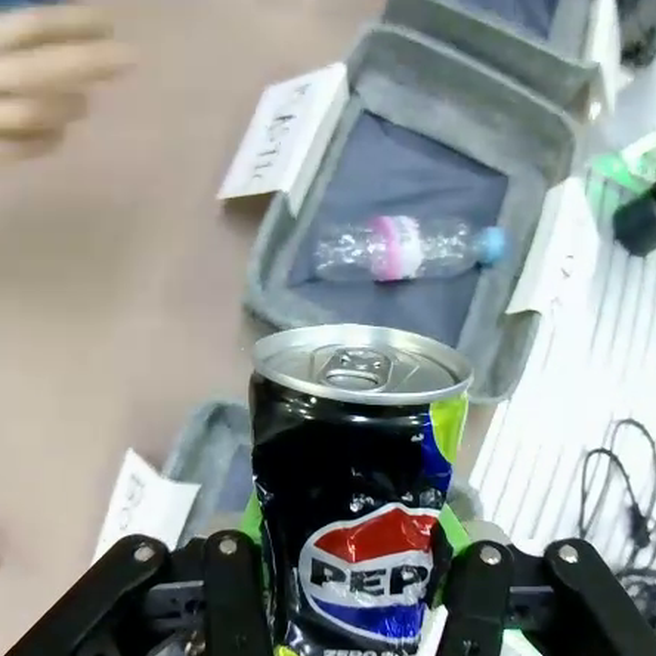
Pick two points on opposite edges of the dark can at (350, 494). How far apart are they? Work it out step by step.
True span ~ 4.3 cm
Endpoints: (257, 494), (446, 494)
Span in the image = 446 - 257 = 189 px
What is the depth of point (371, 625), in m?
0.116
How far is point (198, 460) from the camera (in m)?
0.411
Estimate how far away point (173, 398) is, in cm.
45.2
